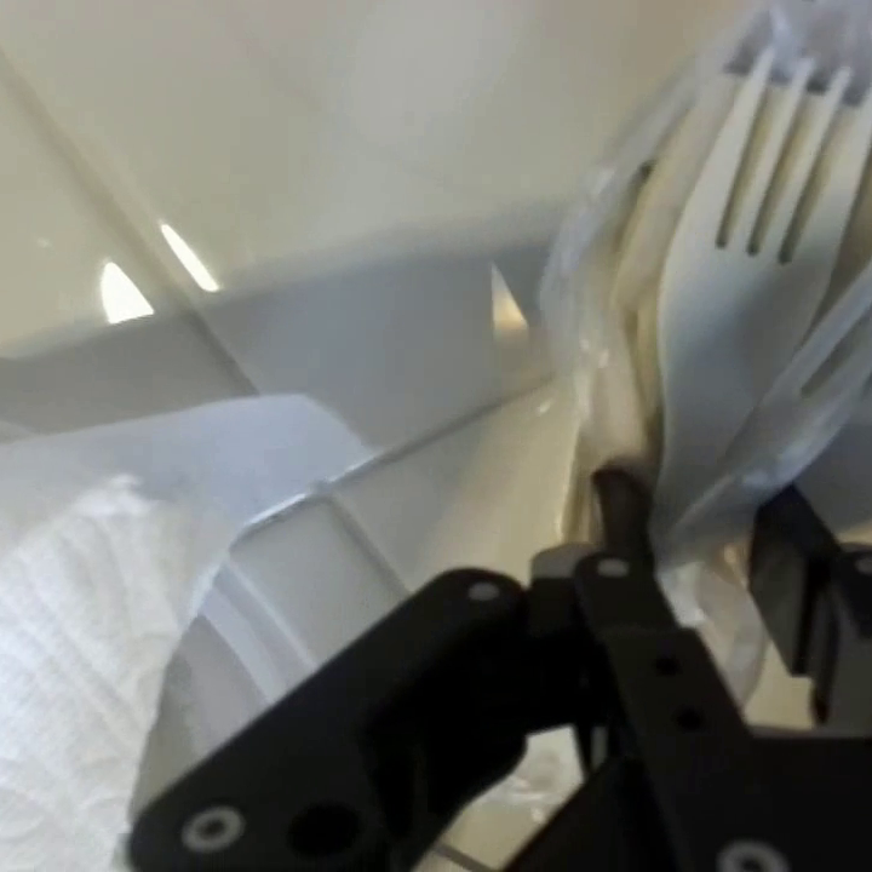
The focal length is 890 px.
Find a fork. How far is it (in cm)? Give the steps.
Location: (744, 292)
Edges: (674, 503), (812, 61)
Span in the image = sqrt((812 - 674)^2 + (503 - 61)^2) = 463 px
Actual span ≈ 7.2 cm
Distance from the camera = focal length * actual span / span in the image = 890 * 7.2 / 463 = 13.8 cm
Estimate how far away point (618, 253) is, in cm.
14.9
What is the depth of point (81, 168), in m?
0.16
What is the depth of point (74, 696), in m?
0.13
